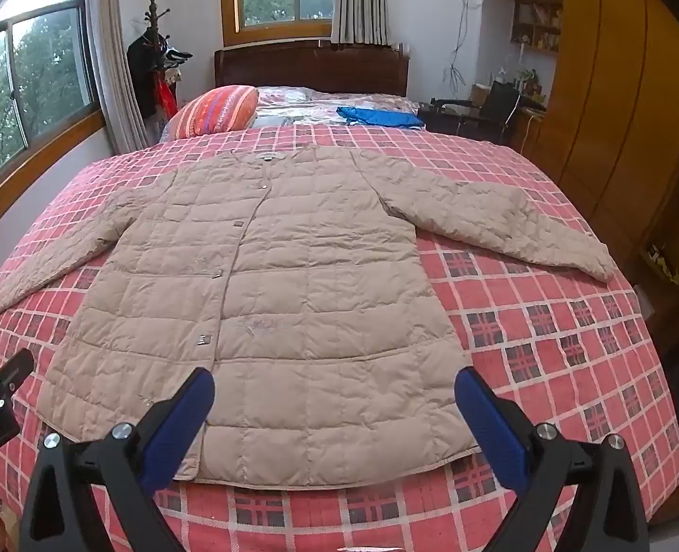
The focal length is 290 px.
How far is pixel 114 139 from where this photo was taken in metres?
1.40

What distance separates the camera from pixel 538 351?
274 millimetres

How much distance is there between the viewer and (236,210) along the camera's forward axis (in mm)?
432

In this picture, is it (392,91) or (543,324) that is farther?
(392,91)

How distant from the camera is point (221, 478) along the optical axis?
18.3 cm

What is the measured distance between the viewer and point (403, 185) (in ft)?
1.58

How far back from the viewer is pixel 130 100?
1.38 meters

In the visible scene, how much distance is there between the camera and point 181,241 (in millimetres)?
382

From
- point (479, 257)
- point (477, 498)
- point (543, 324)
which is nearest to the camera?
point (477, 498)

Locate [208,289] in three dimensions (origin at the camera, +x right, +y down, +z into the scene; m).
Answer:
(-0.155, 0.015, 0.324)

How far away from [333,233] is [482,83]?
113.20 inches

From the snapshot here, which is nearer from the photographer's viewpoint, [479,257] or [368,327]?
[368,327]

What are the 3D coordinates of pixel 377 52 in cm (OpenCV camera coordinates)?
(33.8, -196.0, 200.5)

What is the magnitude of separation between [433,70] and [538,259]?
103.62 inches

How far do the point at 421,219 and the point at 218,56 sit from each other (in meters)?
2.75

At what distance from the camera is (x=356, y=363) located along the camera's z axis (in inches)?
10.34

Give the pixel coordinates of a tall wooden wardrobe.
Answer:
(618, 111)

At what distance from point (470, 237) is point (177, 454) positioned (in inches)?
16.18
